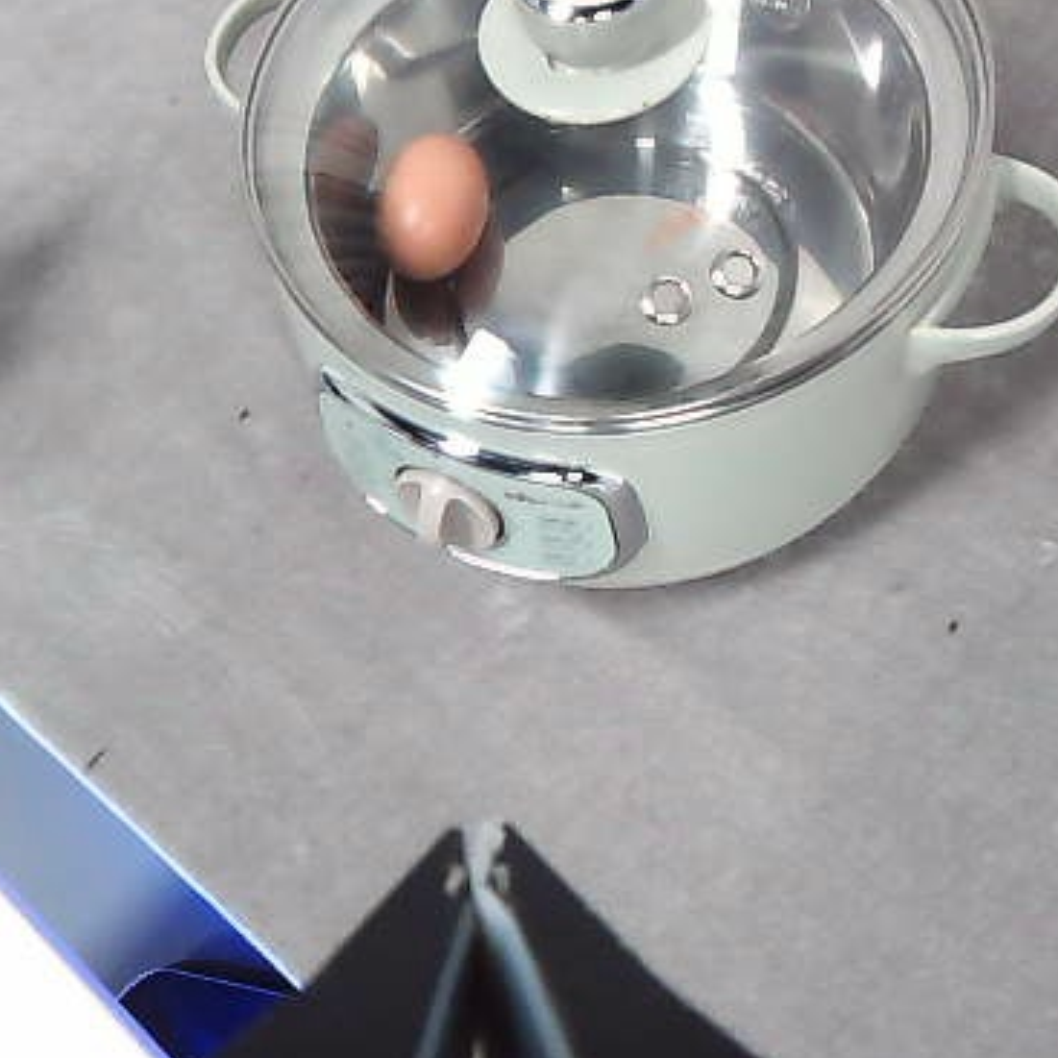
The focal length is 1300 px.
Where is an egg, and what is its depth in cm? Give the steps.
Position in the image: (436, 203)
Edges: (433, 134), (433, 281)
Span in the image = 281 - 134 = 147 px
Real span ≈ 5.2 cm
Depth = focal length × real span / span in the image = 1300 × 5.2 / 147 = 46.0 cm
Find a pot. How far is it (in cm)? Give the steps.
Position in the image: (690, 485)
Edges: (297, 326), (993, 100)
Span in the image = √((993 - 297)² + (326 - 100)²) = 732 px
Real span ≈ 22.3 cm
Depth = focal length × real span / span in the image = 1300 × 22.3 / 732 = 39.6 cm
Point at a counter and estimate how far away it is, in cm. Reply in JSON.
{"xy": [1036, 791], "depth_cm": 45.3}
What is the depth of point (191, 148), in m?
0.611
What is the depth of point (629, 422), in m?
0.377
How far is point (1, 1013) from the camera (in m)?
0.459
